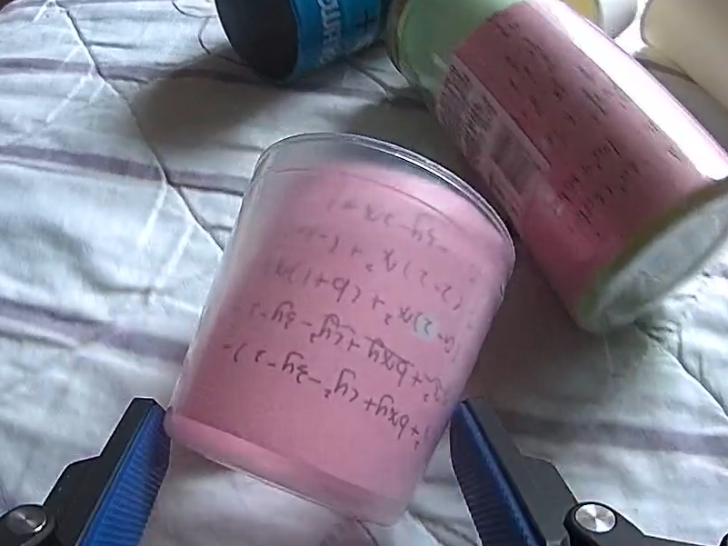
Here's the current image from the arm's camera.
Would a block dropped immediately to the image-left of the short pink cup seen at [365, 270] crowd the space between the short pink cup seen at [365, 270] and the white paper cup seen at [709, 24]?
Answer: no
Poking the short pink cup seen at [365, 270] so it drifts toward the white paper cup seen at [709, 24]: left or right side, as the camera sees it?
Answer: left
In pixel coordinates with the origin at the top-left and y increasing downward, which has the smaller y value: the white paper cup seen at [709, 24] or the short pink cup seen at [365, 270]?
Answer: the white paper cup
